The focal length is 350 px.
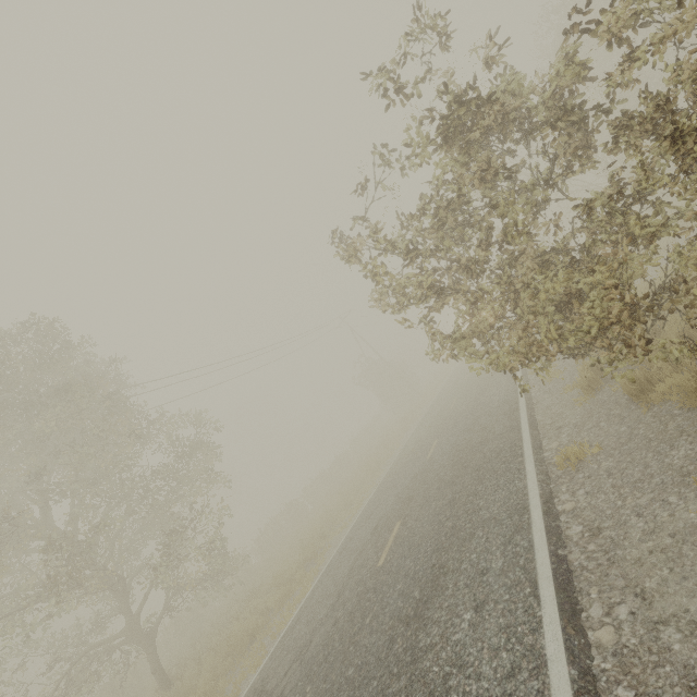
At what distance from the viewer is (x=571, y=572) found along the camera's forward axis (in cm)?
386

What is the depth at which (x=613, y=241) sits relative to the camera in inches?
187

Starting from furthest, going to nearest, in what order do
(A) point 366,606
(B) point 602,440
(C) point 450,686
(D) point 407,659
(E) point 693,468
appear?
(A) point 366,606, (B) point 602,440, (D) point 407,659, (E) point 693,468, (C) point 450,686

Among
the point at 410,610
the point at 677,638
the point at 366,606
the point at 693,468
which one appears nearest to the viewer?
the point at 677,638

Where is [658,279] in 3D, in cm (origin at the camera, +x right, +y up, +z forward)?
(793, 177, 892)

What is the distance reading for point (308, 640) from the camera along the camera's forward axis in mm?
6840

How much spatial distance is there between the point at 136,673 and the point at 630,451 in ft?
72.6

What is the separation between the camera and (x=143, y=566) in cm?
1457

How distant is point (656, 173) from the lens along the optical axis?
4.58 meters

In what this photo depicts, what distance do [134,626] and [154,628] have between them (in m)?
0.72

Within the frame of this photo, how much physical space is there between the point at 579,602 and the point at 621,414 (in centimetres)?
355

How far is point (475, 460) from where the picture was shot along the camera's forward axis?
8.40 metres

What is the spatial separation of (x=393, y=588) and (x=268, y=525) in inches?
851

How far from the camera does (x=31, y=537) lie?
39.9 ft

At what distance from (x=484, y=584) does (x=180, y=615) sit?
2179 centimetres

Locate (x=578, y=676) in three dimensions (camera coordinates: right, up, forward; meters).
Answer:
(1.88, -2.69, 2.85)

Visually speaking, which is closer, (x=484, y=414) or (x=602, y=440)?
(x=602, y=440)

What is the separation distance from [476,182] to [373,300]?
3077 mm

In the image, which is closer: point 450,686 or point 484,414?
point 450,686

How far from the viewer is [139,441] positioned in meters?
14.1

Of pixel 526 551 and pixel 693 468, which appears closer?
pixel 693 468

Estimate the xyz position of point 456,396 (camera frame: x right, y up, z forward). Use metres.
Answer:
(5.52, -2.47, 17.75)

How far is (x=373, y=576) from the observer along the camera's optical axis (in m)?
7.04
